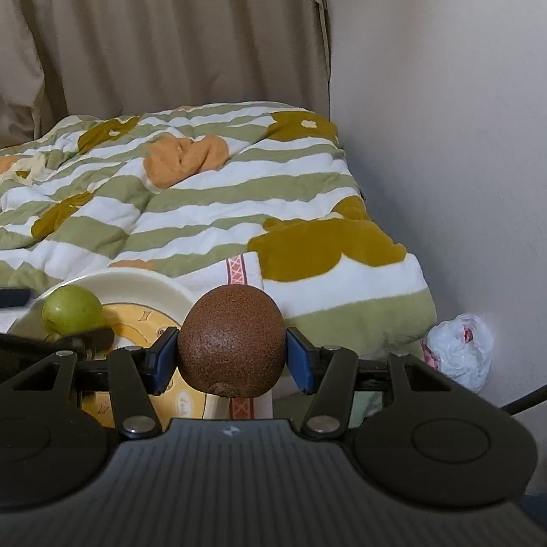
Question: Confirm or deny: the kiwi is wider than 7 centimetres.
Answer: no

Question: Need to know the nearer one: the green apple near (72, 310) or the bowl.
Answer: the green apple

